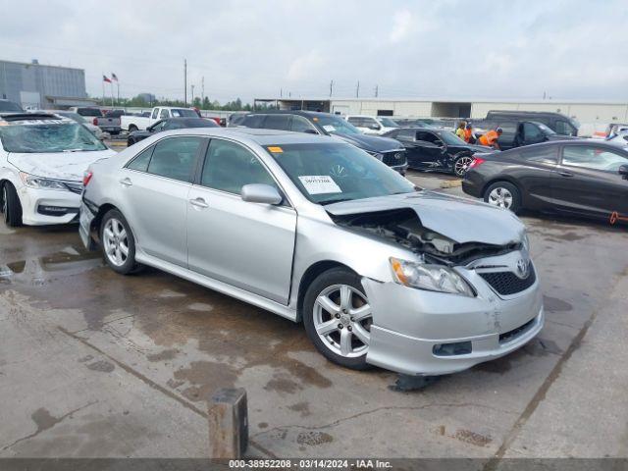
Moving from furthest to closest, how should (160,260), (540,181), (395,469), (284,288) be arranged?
(540,181) > (160,260) > (284,288) > (395,469)

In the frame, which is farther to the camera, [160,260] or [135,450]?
[160,260]

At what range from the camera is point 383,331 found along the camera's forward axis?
3336 mm

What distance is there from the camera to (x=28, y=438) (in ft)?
9.38

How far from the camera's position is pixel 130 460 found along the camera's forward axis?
2.70m

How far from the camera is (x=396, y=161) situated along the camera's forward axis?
11836 mm

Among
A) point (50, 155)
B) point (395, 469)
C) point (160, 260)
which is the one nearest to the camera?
point (395, 469)

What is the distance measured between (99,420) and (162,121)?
16.4 meters

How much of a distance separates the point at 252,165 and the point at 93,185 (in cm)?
229

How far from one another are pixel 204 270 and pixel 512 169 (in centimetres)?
669

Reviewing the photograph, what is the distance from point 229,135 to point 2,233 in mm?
4463

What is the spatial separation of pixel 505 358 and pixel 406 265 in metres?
1.27

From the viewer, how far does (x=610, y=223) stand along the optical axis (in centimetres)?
853

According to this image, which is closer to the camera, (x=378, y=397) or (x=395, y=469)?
(x=395, y=469)

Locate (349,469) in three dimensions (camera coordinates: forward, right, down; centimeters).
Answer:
(268, 18, 120)

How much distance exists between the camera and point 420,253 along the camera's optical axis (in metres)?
3.42

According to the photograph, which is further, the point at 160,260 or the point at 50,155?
the point at 50,155

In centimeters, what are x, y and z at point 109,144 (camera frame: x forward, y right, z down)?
(2242, -877, -389)

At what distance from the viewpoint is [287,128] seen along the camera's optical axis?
13203mm

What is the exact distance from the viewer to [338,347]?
3.70 m

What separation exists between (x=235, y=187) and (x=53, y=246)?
3.55 metres

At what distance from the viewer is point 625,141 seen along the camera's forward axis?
17.7m

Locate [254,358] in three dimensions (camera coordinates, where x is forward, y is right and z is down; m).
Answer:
(3.82, -0.43, 0.90)
